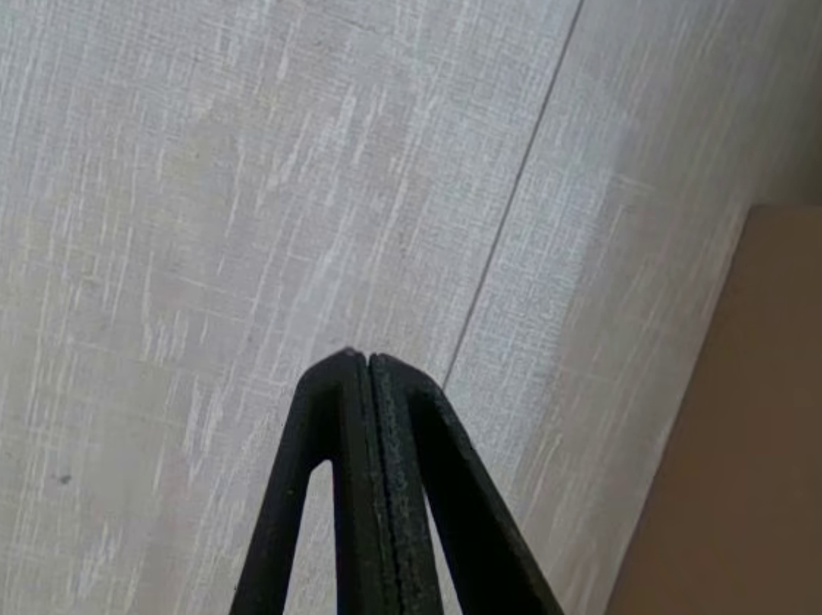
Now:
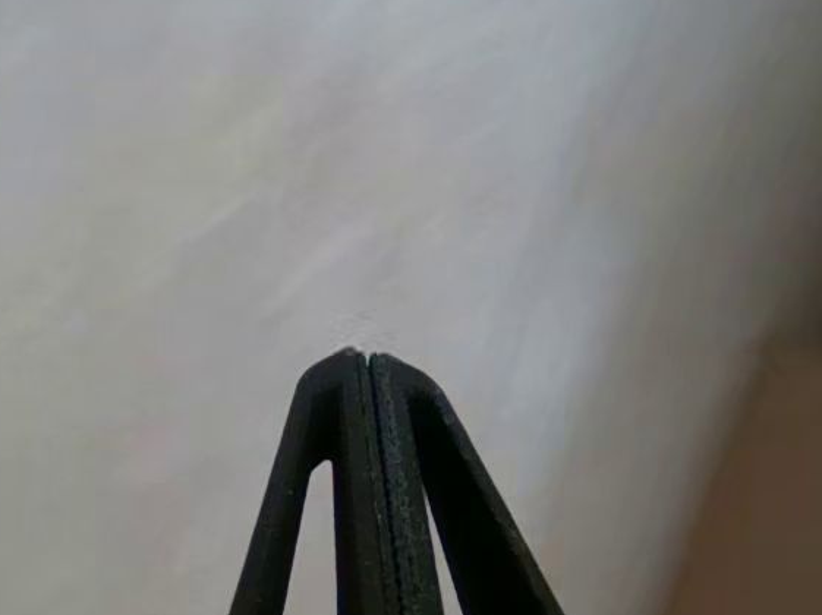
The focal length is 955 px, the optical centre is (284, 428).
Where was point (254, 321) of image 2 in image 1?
[262, 200]
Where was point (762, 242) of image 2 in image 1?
[766, 116]
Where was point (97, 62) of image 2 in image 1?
out of view
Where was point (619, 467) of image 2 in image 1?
[623, 345]
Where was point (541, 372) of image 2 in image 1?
[545, 250]
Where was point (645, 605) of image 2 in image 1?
[650, 483]
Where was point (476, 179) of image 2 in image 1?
[480, 55]
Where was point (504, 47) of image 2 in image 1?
out of view
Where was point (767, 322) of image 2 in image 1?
[770, 198]
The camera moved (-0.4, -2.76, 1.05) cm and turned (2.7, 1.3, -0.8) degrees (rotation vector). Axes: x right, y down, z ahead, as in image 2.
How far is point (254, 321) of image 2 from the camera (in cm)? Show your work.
Same point in image 1: (262, 200)
Lens distortion: small
Without the rotation = (262, 200) rotated by (-2.7, -1.3, 0.8) degrees = (243, 246)
Disparity in y = 246 − 321 = -75 px
Pixels from centre = 246 − 428 = -182 px
Depth = (focal length × move down − pixels from centre × move ahead) / disparity = (955 × (-2.76) − (-182) × 1.05) / (-75) = (-2635.8 − (-191.1)) / (-75) = -2444.7 / (-75) = 32.6 cm
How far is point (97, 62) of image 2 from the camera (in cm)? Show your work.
Same point in image 1: out of view, so can't triangulate
Depth by eye ≈ 30.0 cm
